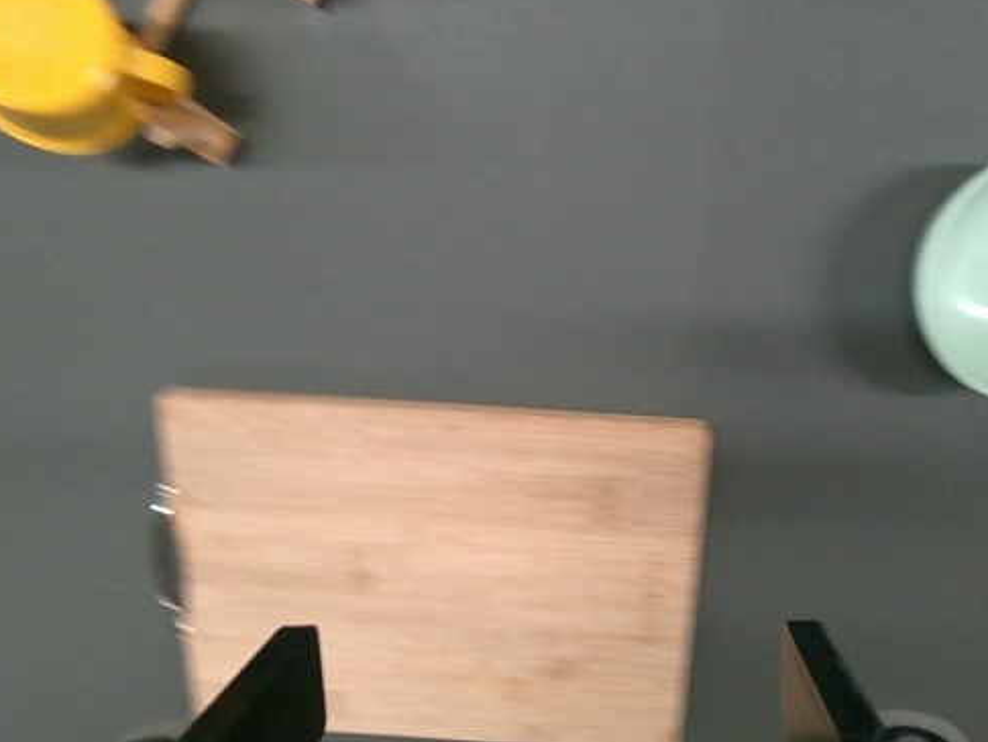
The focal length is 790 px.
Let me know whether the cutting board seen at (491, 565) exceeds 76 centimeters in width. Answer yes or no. No.
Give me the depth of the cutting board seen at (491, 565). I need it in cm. 50.1 centimeters.
